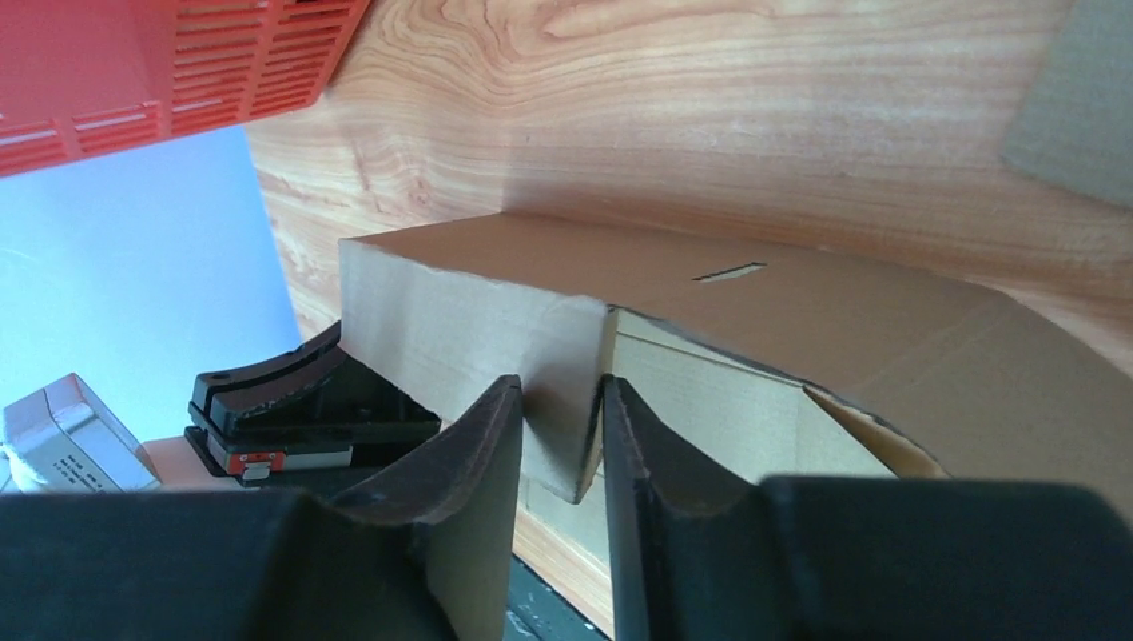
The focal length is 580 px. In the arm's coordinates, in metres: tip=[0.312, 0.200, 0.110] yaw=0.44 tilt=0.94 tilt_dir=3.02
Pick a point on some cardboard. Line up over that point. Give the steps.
Cardboard: pixel (831, 341)
Spot straight below the gripper: (537, 386)
Gap right in the image ≈ 0.059 m
Gap up in the image ≈ 0.026 m
Image right, in the arm's axes = (cos(yaw), sin(yaw)) = (cos(0.44), sin(0.44)) = (0.905, 0.426)
Image up, in the arm's axes = (-sin(yaw), cos(yaw)) = (-0.426, 0.905)
Move = gap right * image right + gap up * image up = 0.059 * (0.905, 0.426) + 0.026 * (-0.426, 0.905) = (0.042, 0.049) m
Goal = tip + move = (0.312, 0.200) + (0.042, 0.049) = (0.354, 0.249) m
Length of the move = sqrt(0.042^2 + 0.049^2) = 0.065 m
Lined up already (within 0.02 m)? 0.065 >= 0.02, so no
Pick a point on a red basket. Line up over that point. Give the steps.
Red basket: pixel (127, 72)
Spot straight below the gripper: (537, 386)
Gap right in the image ≈ -0.284 m
Gap up in the image ≈ 0.074 m
Image right, in the arm's axes = (cos(yaw), sin(yaw)) = (cos(0.44), sin(0.44)) = (0.905, 0.426)
Image up, in the arm's axes = (-sin(yaw), cos(yaw)) = (-0.426, 0.905)
Move = gap right * image right + gap up * image up = -0.284 * (0.905, 0.426) + 0.074 * (-0.426, 0.905) = (-0.289, -0.054) m
Goal = tip + move = (0.312, 0.200) + (-0.289, -0.054) = (0.023, 0.146) m
Length of the move = sqrt((-0.289)^2 + (-0.054)^2) = 0.294 m
Lined up already (within 0.02 m)? 0.294 >= 0.02, so no
